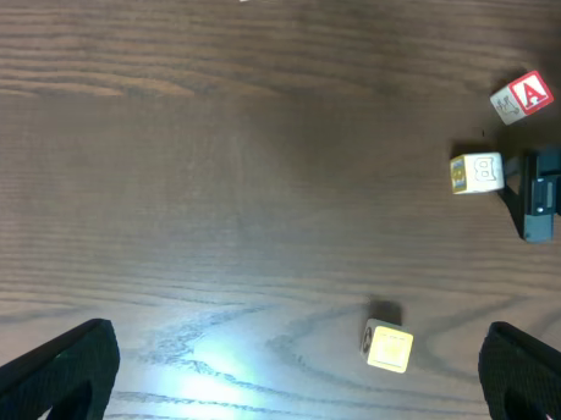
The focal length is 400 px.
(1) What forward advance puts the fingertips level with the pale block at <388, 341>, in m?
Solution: About 0.154 m along the axis.
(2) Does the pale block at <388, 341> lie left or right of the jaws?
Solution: Right, no doubt.
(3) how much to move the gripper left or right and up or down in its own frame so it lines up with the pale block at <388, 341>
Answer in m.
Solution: The gripper should go 0.072 m right and 0.157 m down.
